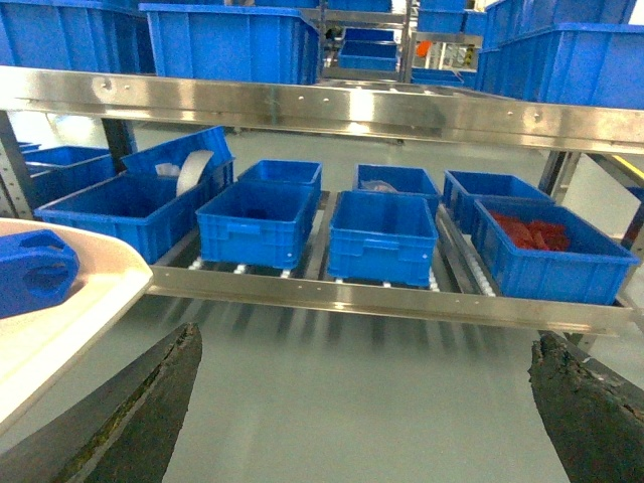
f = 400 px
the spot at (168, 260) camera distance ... 128 centimetres
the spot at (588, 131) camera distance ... 89 centimetres
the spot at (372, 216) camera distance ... 157 centimetres
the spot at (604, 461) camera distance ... 8 centimetres
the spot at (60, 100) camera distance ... 95 centimetres
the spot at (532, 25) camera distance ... 125 centimetres
